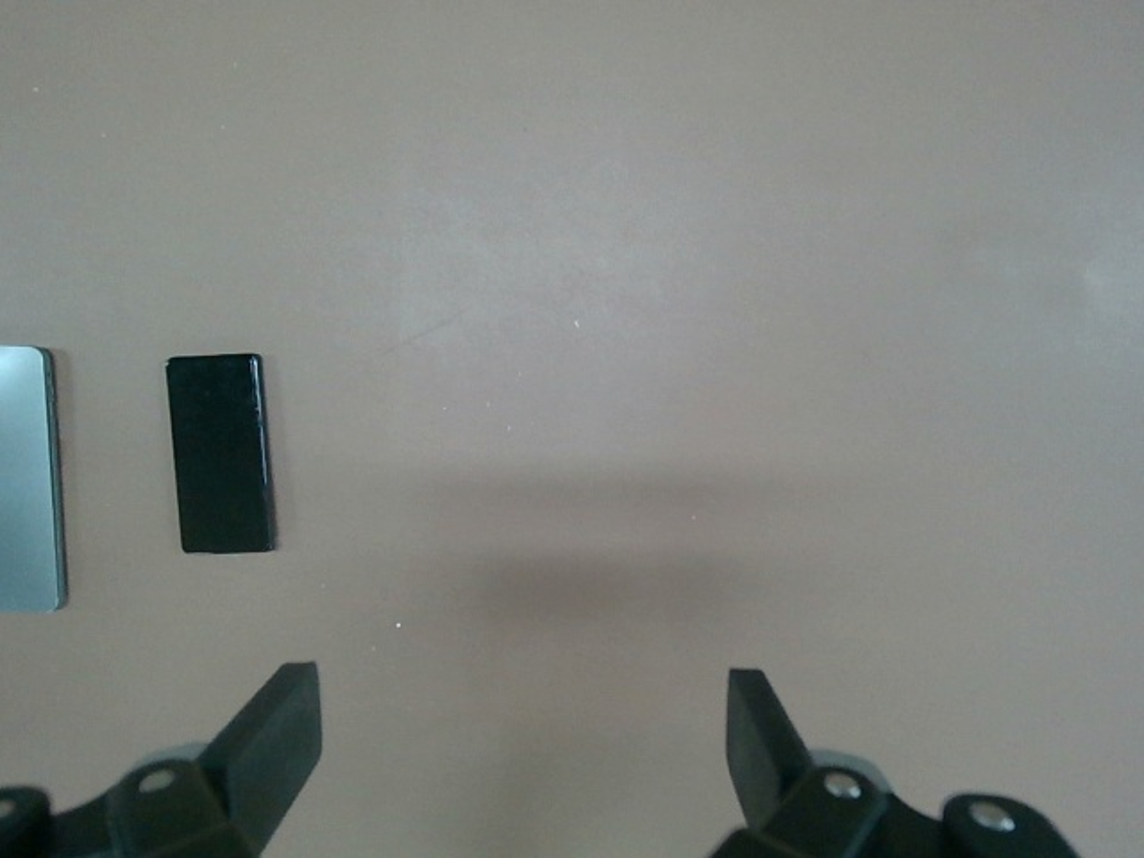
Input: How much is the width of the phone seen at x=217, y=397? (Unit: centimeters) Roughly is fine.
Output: Looks like 8 cm.
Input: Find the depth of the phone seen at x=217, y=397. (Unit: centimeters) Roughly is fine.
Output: The depth is 54 cm.
